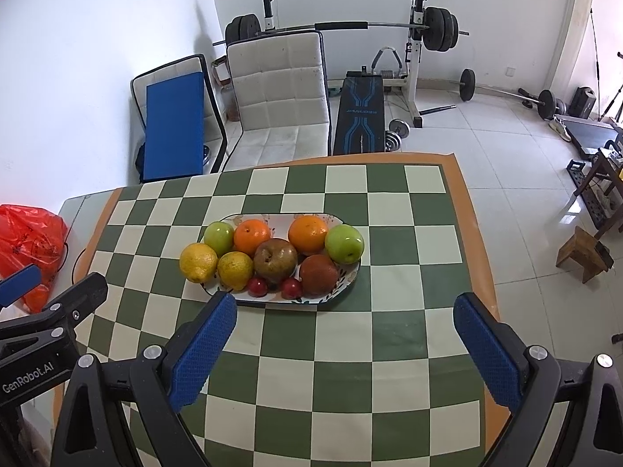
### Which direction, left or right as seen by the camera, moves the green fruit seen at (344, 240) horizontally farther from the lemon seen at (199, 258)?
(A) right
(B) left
A

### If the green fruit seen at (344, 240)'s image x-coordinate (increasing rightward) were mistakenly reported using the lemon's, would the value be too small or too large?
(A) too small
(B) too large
A

